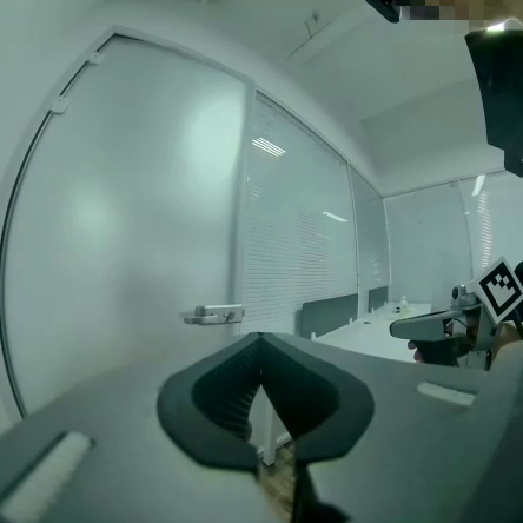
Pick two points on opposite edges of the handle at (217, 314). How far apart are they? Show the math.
Real span ~ 23.1 cm
Opposite edges: (181, 316), (243, 313)
Span in pixels = sqrt((243 - 181)**2 + (316 - 313)**2) = 62 px
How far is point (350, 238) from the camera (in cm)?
144.1
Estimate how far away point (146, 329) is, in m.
0.512
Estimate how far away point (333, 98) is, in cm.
180.2
